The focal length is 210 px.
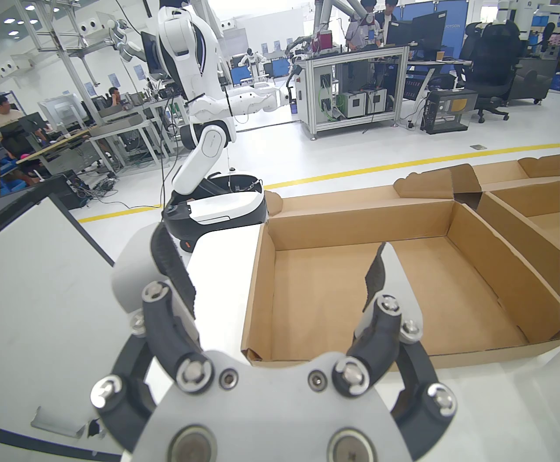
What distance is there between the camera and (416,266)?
314 mm

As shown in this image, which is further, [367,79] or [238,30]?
[238,30]

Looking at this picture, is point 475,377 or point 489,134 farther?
point 489,134

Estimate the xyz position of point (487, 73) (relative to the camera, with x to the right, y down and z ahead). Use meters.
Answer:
(2.625, -1.968, 2.237)

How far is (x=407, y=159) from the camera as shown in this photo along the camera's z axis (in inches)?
81.38

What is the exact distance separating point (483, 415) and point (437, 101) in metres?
3.192

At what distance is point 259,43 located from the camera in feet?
13.543

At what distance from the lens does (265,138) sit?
127.32 inches

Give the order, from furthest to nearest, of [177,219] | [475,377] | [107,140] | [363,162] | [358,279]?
1. [107,140]
2. [363,162]
3. [177,219]
4. [358,279]
5. [475,377]

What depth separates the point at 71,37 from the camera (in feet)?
8.758

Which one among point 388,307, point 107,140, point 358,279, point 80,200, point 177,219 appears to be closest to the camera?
point 388,307

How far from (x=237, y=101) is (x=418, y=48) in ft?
9.215

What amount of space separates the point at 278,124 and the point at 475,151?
284.6 cm

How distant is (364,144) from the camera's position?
247.7cm

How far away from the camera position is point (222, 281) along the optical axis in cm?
36.9

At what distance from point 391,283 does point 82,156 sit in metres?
4.408

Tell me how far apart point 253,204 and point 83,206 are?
8.892ft

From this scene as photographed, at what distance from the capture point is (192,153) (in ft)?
4.106

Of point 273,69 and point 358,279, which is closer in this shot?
point 358,279

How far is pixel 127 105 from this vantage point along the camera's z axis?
3.132 meters

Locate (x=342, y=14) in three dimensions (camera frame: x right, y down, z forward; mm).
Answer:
(1037, -3267, 2869)

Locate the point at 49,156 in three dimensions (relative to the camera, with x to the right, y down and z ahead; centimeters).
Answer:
(-299.5, -103.7, 257.3)

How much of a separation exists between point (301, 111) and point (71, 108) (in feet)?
11.450
